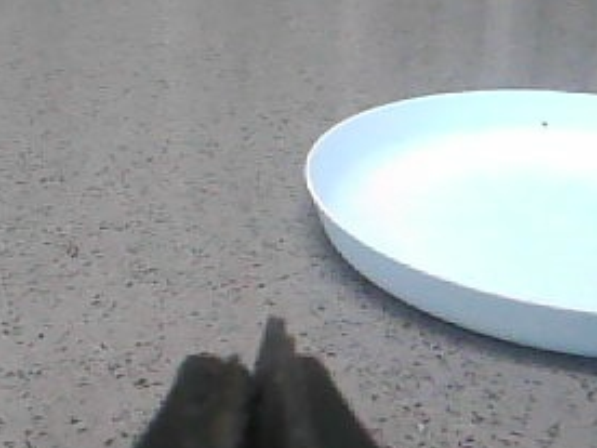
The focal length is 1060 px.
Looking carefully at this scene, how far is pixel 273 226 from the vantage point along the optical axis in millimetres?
371

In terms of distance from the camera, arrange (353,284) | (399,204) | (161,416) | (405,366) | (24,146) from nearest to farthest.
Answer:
(161,416), (405,366), (353,284), (399,204), (24,146)

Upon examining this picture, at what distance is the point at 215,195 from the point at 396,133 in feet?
0.267

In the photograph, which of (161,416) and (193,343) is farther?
(193,343)

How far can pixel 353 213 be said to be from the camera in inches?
14.80

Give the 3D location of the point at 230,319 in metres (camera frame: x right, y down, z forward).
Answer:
(-0.020, 0.028, 0.312)

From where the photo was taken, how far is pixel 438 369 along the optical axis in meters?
0.292

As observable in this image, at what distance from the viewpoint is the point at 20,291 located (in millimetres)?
323

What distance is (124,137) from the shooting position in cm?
44.5

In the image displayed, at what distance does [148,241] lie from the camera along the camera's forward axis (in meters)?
0.357

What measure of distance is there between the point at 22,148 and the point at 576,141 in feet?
0.745

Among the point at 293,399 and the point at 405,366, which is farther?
the point at 405,366

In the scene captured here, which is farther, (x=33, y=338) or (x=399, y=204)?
(x=399, y=204)

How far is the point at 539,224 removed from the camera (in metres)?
0.377

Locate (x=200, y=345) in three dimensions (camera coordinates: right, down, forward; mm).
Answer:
(-28, 34, 299)

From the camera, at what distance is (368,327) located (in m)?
0.310

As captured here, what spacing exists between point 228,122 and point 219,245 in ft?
0.398

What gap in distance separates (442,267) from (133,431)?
0.125 m

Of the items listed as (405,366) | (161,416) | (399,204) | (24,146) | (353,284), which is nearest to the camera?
(161,416)

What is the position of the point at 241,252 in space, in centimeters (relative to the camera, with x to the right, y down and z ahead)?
(-1.9, 0.9, 35.1)

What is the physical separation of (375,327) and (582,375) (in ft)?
0.191

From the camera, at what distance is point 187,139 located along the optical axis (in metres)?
0.444

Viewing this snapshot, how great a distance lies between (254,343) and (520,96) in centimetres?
20.1
